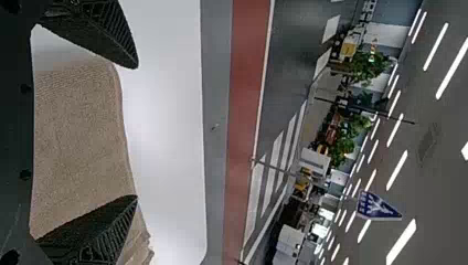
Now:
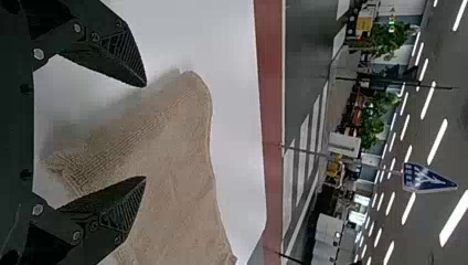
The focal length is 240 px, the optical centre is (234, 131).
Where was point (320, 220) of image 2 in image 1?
[283, 231]
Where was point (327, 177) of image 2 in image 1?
[295, 190]
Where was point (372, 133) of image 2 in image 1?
[343, 152]
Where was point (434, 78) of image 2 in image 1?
[402, 111]
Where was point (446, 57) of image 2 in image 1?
[414, 93]
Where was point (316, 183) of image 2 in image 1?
[283, 195]
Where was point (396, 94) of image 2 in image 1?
[370, 118]
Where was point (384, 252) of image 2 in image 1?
out of view
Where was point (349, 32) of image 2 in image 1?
[333, 55]
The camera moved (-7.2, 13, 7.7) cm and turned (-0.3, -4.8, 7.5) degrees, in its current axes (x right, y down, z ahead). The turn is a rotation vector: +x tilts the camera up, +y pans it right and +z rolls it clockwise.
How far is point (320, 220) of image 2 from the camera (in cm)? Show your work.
Match in image 1: (283, 231)
Lens distortion: small
Corrected for the turn = (283, 231) rotated by (0.3, 4.8, -7.5) degrees = (317, 223)
Parallax in x = 317 - 320 = -3 px, too small to triangulate
Estimated depth ≈ 778.7 cm
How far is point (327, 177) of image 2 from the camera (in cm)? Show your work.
Match in image 1: (295, 190)
Lens distortion: small
Corrected for the turn = (295, 190) rotated by (0.3, 4.8, -7.5) degrees = (324, 180)
Parallax in x = 324 - 327 = -3 px, too small to triangulate
Estimated depth ≈ 891.4 cm
